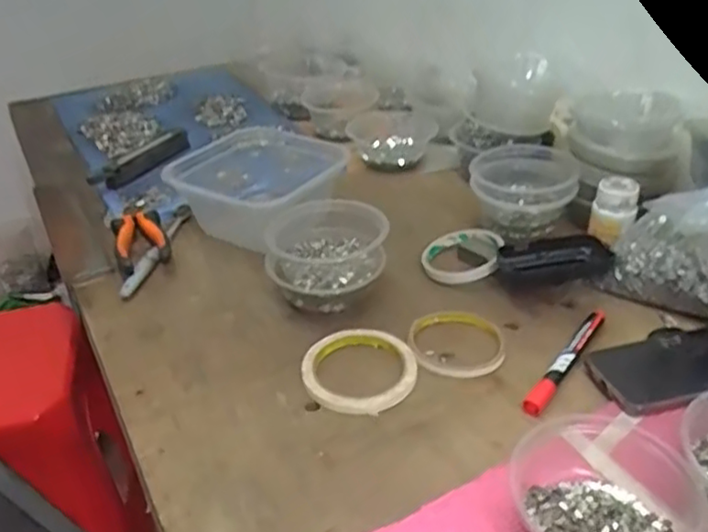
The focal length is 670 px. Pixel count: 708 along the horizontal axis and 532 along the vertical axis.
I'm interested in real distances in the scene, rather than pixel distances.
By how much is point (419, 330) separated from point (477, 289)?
0.092 metres

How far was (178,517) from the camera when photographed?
47.0 centimetres

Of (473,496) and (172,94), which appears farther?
(172,94)

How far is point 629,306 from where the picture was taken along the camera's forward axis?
2.124ft

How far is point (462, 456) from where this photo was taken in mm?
499

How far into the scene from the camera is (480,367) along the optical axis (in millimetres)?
579

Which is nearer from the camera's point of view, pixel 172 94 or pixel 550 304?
pixel 550 304

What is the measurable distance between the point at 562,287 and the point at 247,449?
342 millimetres

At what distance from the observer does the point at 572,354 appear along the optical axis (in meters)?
0.573

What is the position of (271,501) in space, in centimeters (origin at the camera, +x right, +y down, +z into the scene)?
(-5.8, 16.6, 47.6)

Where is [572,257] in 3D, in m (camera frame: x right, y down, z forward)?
(0.219, -0.009, 0.669)

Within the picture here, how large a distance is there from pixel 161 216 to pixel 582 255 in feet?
1.565

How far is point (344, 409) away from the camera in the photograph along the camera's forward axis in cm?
54.3

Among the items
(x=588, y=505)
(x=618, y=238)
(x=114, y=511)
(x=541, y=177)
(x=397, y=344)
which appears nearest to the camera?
(x=588, y=505)

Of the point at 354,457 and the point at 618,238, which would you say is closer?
the point at 354,457

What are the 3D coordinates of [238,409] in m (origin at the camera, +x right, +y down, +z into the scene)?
(-0.096, 0.119, 0.562)

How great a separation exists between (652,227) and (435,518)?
14.35 inches

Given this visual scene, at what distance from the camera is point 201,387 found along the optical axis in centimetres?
58.2

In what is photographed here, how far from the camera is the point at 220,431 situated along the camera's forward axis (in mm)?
544

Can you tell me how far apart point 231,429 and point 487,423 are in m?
0.205

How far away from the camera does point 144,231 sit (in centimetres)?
76.2

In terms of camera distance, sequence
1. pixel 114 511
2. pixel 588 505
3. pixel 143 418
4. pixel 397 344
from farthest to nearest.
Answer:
pixel 114 511
pixel 397 344
pixel 143 418
pixel 588 505

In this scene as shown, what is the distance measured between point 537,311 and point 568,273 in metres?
0.053
